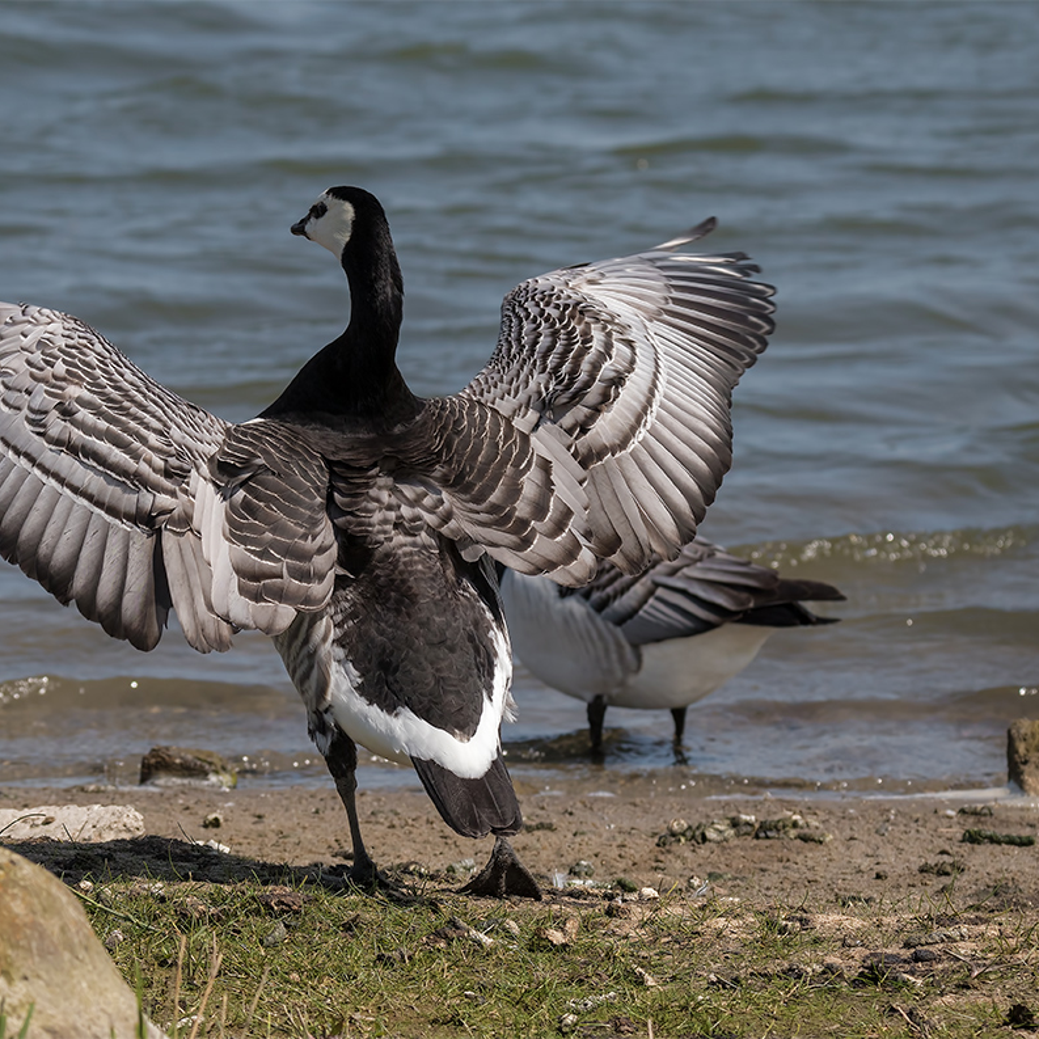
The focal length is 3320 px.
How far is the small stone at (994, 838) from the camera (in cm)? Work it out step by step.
Opposite edges: (962, 835), (1035, 840)
Real span ≈ 28.6 cm
Span in the image = sqrt((1035 - 962)^2 + (840 - 835)^2) = 73 px
Distance from the camera = focal length * real span / span in the image = 3320 * 28.6 / 73 = 1300.7 cm
